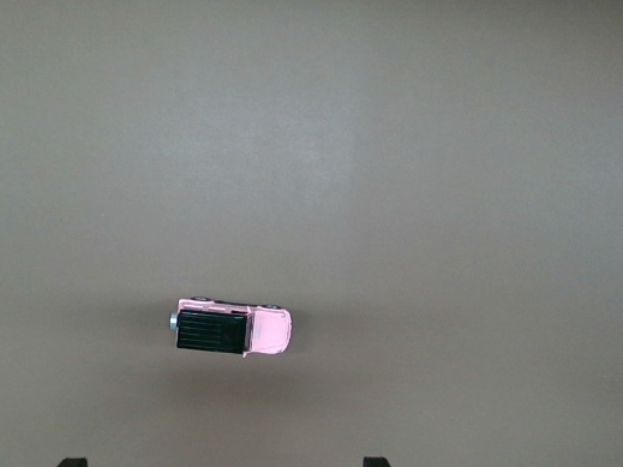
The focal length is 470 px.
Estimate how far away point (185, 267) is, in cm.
52.8
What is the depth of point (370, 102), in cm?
50.2
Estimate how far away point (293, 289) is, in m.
0.534
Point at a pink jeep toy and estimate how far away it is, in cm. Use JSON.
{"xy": [208, 324], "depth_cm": 48.5}
